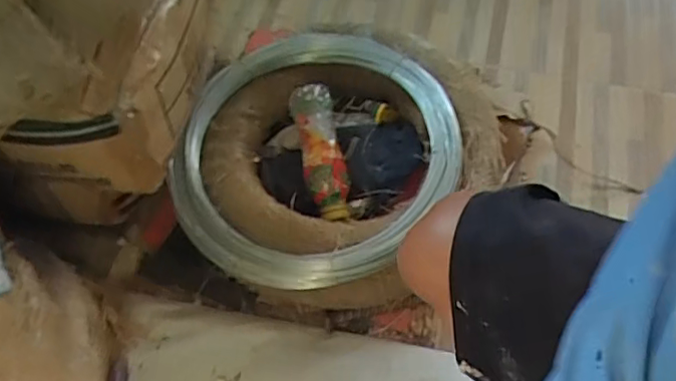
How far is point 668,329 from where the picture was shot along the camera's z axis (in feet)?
0.88

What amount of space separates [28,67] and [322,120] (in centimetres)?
38.8

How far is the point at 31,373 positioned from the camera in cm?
52.9

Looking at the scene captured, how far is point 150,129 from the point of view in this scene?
637mm

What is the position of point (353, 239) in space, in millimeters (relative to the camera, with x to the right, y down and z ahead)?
(19, 58, 696)

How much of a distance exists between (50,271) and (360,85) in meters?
0.47

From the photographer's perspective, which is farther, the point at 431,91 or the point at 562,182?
the point at 562,182

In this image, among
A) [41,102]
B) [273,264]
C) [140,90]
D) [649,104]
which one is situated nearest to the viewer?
[41,102]

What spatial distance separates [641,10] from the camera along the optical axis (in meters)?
1.02

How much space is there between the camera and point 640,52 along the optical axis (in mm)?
979

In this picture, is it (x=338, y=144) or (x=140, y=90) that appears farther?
(x=338, y=144)

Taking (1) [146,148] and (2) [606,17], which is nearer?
(1) [146,148]

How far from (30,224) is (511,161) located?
64.8 cm

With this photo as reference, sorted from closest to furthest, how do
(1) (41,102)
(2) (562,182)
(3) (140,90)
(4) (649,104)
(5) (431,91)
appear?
(1) (41,102), (3) (140,90), (5) (431,91), (2) (562,182), (4) (649,104)

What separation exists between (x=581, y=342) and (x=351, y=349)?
39.6cm

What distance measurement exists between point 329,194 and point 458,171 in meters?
0.17

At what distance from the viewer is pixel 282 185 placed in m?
0.79

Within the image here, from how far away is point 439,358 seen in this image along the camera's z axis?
694mm

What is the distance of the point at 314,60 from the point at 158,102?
27.0 centimetres

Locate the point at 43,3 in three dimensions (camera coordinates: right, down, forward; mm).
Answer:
(-260, -165, 514)

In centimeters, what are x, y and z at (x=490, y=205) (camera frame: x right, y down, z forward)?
(12.3, 1.2, 46.8)

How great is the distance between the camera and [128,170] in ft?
2.12

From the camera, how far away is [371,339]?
2.329ft
